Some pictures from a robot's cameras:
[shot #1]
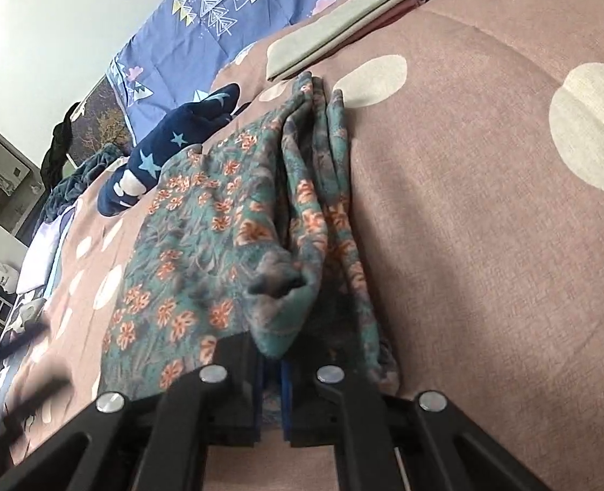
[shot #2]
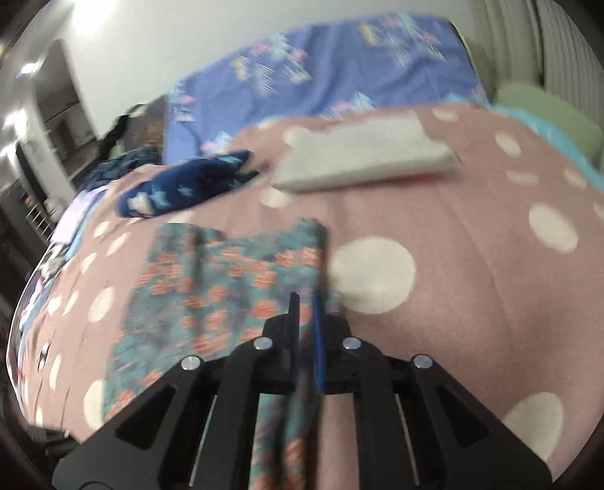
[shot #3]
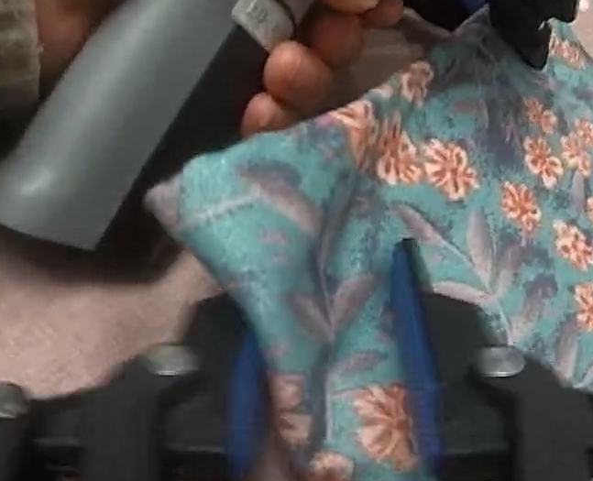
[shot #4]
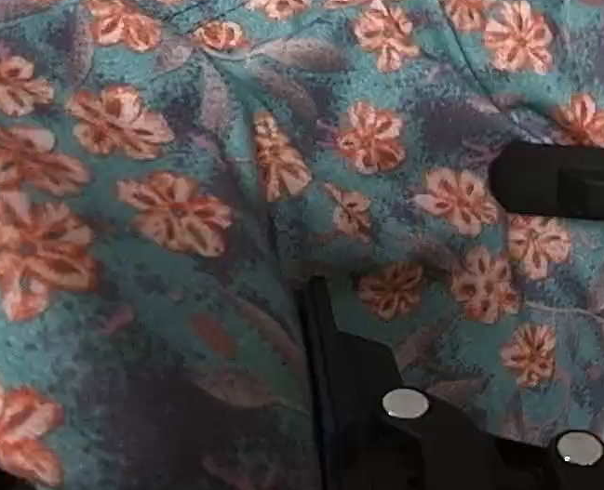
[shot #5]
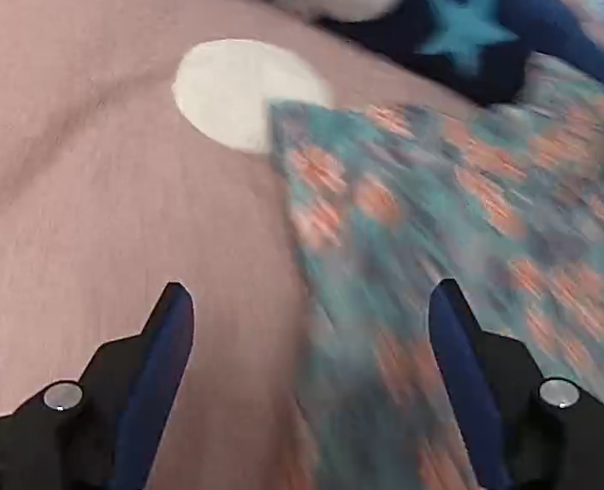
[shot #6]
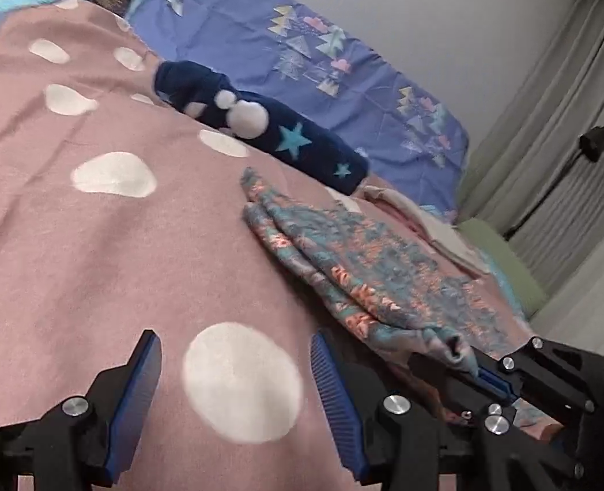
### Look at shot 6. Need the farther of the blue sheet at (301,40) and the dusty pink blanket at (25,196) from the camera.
the blue sheet

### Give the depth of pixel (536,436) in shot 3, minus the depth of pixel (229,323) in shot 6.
-5.1 in

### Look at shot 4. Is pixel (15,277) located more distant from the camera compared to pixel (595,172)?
no

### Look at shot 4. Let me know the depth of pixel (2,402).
2.3 in

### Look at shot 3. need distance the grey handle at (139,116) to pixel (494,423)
3.3 in

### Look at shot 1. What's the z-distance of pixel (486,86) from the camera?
5.8 in

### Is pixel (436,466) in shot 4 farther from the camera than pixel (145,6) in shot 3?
no

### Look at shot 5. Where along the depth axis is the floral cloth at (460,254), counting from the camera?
7.7 in

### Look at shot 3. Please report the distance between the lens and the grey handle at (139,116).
4.2 in

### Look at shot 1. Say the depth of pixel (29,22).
36.4 in

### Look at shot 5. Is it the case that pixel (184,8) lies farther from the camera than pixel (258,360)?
yes

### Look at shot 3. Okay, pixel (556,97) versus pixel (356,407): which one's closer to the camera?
pixel (356,407)

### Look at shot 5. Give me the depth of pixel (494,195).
8.7 in

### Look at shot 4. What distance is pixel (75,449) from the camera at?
2.3 in

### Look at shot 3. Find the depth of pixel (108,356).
4.3 in

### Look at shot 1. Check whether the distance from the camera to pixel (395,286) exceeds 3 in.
yes

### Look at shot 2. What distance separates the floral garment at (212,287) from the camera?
7.6 in

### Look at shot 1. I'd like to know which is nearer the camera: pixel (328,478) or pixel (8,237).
pixel (328,478)

